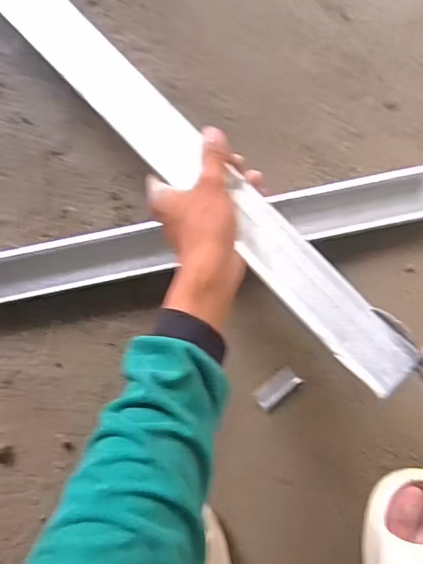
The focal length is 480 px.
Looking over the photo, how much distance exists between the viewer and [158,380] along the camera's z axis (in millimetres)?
308

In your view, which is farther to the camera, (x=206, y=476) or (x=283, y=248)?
(x=283, y=248)

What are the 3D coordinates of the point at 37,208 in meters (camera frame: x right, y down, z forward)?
(-0.169, -0.070, 0.503)

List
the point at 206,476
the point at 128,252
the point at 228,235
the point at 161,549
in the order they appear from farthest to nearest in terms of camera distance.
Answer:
the point at 128,252 > the point at 228,235 > the point at 206,476 > the point at 161,549

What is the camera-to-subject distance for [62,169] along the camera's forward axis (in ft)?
1.662

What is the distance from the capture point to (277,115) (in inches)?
19.46

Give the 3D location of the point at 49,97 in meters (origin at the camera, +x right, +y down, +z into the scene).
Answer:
(-0.156, -0.178, 0.504)

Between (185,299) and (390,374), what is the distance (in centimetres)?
16.7

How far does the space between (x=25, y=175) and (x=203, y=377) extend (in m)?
0.303

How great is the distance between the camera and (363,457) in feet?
1.594

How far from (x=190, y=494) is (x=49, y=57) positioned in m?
0.363

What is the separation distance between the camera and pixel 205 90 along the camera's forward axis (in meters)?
0.496

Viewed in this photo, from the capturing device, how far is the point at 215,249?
357 mm

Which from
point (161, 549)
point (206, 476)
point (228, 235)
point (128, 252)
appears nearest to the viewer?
point (161, 549)

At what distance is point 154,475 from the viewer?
0.283 meters

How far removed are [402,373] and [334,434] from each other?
16.8 cm

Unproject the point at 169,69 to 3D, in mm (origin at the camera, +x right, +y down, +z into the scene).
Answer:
(-38, -207, 497)

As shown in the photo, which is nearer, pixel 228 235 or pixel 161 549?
pixel 161 549

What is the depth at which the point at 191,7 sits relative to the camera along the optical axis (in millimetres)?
493

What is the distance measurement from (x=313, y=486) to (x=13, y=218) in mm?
410

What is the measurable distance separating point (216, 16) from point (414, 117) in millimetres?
218

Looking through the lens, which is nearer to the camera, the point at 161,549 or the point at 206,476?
the point at 161,549

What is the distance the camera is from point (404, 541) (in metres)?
0.417
